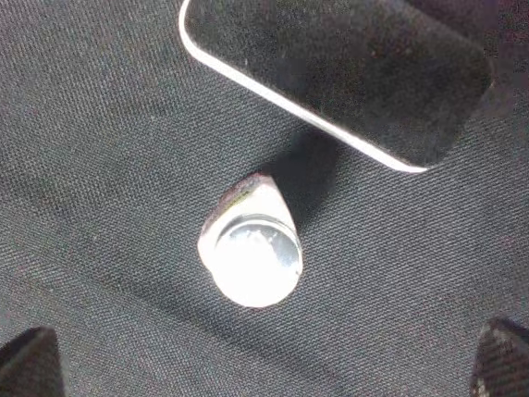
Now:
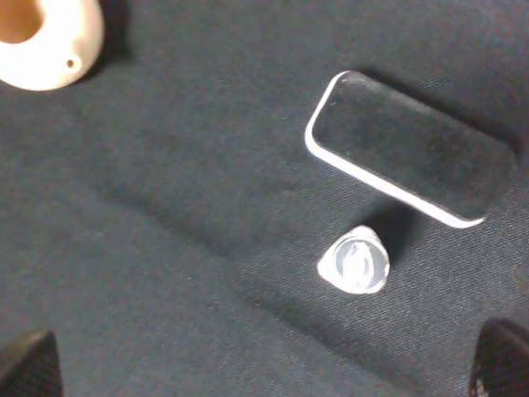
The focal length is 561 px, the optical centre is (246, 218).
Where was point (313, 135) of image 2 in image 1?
[190, 29]
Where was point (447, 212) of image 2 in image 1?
[388, 154]
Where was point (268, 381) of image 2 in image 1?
[138, 384]
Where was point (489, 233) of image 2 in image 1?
[441, 176]
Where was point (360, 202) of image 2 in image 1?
[263, 133]
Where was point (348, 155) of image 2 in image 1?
[244, 63]
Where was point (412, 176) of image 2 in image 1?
[342, 99]
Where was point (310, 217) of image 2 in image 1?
[191, 157]
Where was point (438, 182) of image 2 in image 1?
[379, 109]
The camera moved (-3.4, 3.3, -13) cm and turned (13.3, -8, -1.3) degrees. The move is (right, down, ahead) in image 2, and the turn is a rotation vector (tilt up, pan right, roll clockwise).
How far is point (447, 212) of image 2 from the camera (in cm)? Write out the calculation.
In image 1: (388, 154)
Lens distortion: small
With the camera's turn undone = (388, 154) rotated by (-13.3, 8, 1.3) degrees = (476, 289)
Parallax in y = 289 − 212 = 77 px
Pixels from centre = 289 − 218 = 71 px
Depth = (focal length × move down − pixels from centre × move ahead) / parallax = (561 × 3.3 − 71 × (-13)) / 77 = (1851.3 − (-923)) / 77 = 2774.3 / 77 = 36.0 cm
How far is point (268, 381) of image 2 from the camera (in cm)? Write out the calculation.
In image 1: (138, 384)
Lens distortion: small
With the camera's turn undone = (138, 384) rotated by (-13.3, 8, 1.3) degrees = (205, 532)
Parallax in y = 532 − 381 = 151 px
Pixels from centre = 532 − 218 = 314 px
Depth = (focal length × move down − pixels from centre × move ahead) / parallax = (561 × 3.3 − 314 × (-13)) / 151 = (1851.3 − (-4082)) / 151 = 5933.3 / 151 = 39.3 cm
